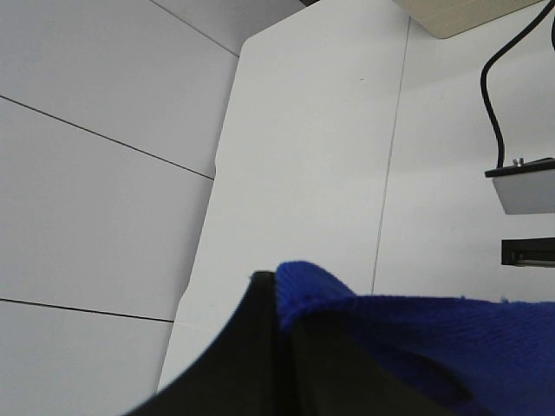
600 mm — is point x=336, y=62 closer than that to the camera? Return a boolean.

false

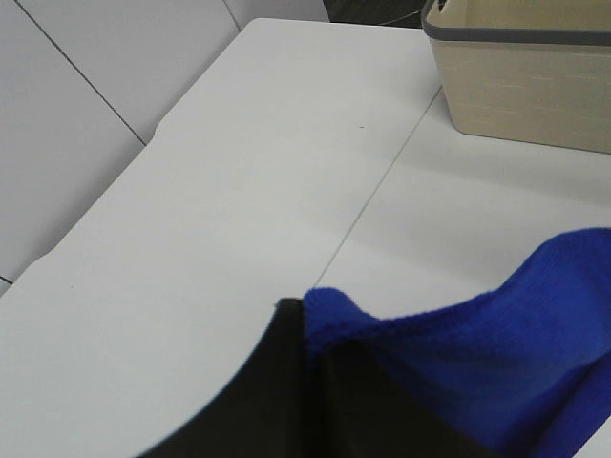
400 mm — is point x=497, y=23 closer than that to the camera? Return a boolean.

false

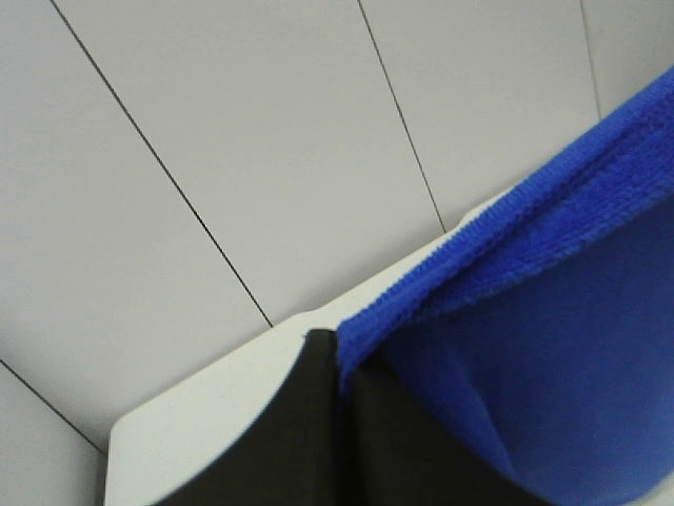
400 mm — is point x=88, y=397 closer than that to the camera? Return a boolean.

false

